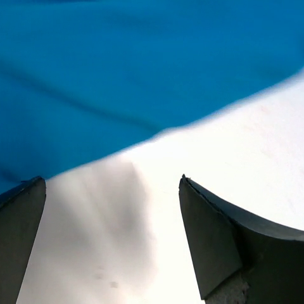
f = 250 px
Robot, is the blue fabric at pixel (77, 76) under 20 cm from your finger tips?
yes
